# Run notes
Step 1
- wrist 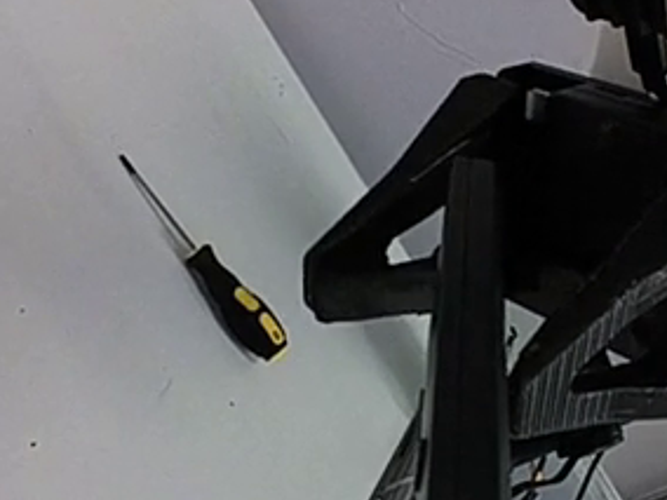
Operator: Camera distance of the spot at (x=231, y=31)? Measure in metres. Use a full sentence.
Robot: The spot at (x=231, y=31) appears at a camera distance of 0.685 metres.
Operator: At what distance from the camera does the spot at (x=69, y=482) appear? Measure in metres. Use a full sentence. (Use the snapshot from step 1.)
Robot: The spot at (x=69, y=482) lies at roughly 0.348 metres from the camera.
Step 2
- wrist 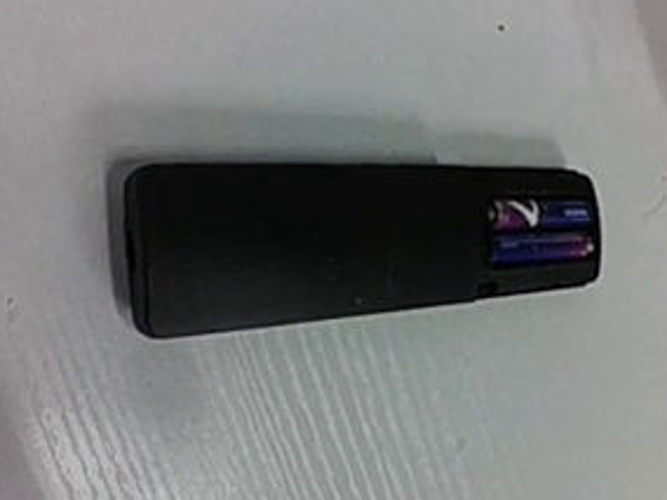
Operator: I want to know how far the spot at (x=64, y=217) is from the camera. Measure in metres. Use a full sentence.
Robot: The spot at (x=64, y=217) lies at roughly 0.172 metres from the camera.
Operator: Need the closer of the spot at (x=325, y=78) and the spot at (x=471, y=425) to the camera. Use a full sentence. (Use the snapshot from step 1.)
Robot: Looking at the spot at (x=325, y=78) and the spot at (x=471, y=425), the camera sits closer to the spot at (x=471, y=425).
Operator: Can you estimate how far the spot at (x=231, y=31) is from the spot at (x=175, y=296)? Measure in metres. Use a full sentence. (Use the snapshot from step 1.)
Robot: The 3D distance between the spot at (x=175, y=296) and the spot at (x=231, y=31) comes to 0.303 metres.
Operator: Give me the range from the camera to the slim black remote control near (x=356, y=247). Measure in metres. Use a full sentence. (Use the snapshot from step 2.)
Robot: By my estimate, the slim black remote control near (x=356, y=247) is 0.196 metres from the camera.
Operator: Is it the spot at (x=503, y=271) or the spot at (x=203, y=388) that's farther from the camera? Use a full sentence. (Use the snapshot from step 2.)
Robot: Of the spot at (x=503, y=271) and the spot at (x=203, y=388), the one farther from the camera is the spot at (x=503, y=271).
